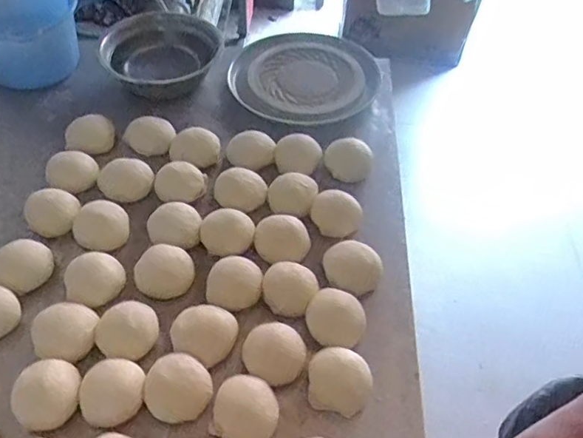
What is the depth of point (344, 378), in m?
0.506
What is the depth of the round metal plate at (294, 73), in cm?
82.4
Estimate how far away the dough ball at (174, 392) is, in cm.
50.7
